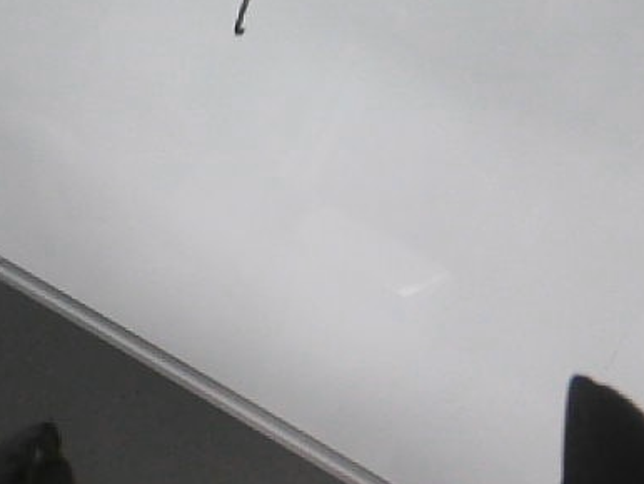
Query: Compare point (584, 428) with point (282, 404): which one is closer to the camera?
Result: point (584, 428)
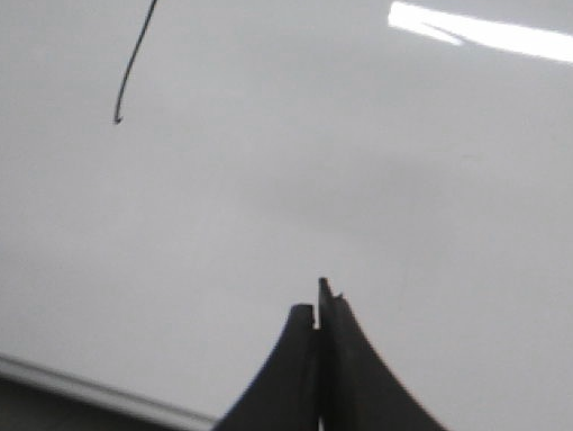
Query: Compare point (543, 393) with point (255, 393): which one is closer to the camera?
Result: point (255, 393)
